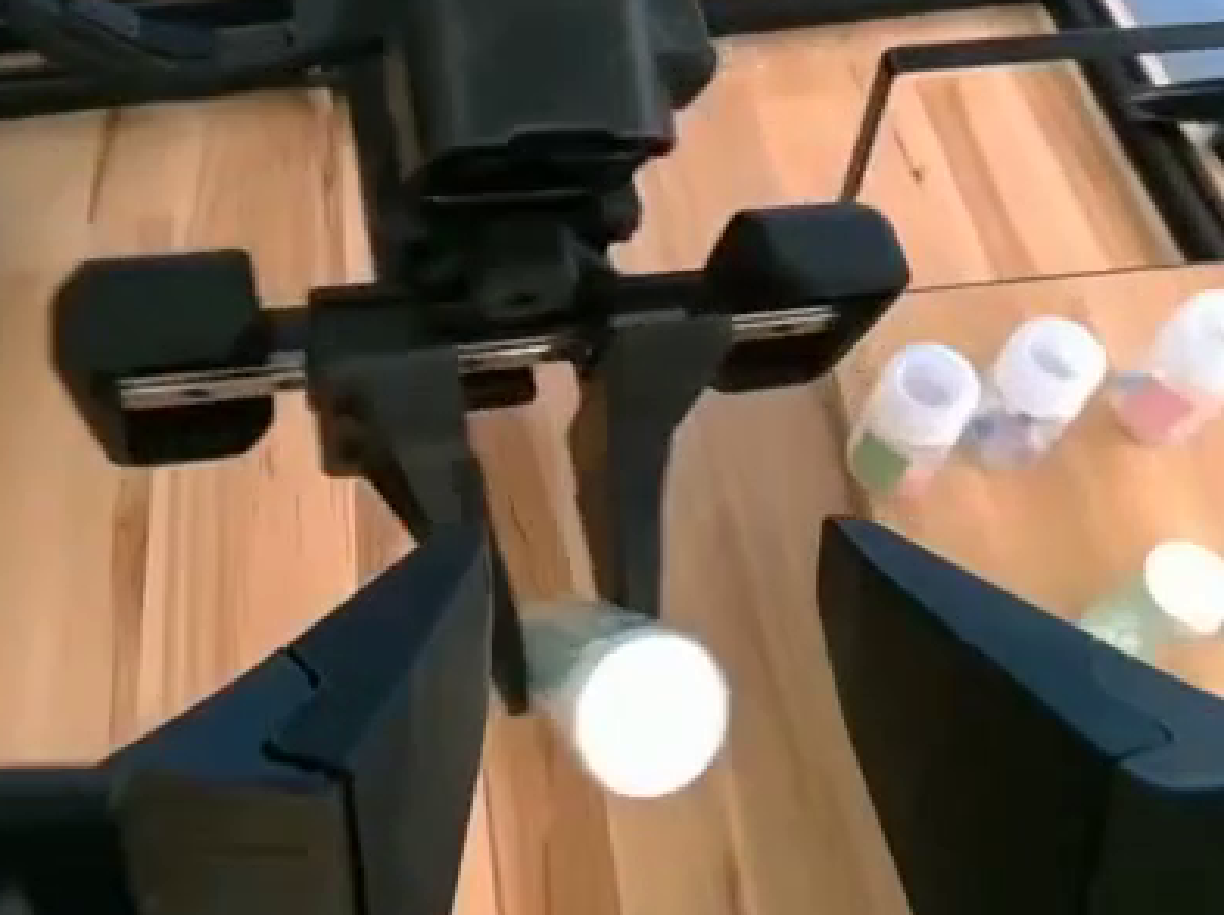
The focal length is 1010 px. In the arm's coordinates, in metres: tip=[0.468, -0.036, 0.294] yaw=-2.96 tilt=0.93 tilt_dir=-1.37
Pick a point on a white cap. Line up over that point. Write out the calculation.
White cap: at (1051, 356)
Where the gripper would land: (651, 741)
Gap right in the picture ~ 0.145 m
Gap up in the picture ~ 0.151 m
Picture right, in the arm's axes = (cos(yaw), sin(yaw)) = (cos(-2.96), sin(-2.96)) = (-0.984, -0.181)
Picture up, in the arm's axes = (-sin(yaw), cos(yaw)) = (0.181, -0.984)
Move = gap right * picture right + gap up * picture up = 0.145 * (-0.984, -0.181) + 0.151 * (0.181, -0.984) = (-0.115, -0.175) m
Target = tip + move = (0.468, -0.036) + (-0.115, -0.175) = (0.353, -0.211) m
Length of the move = sqrt((-0.115)**2 + (-0.175)**2) = 0.209 m
Already lined up (within 0.02 m)? 0.209 >= 0.02, so no
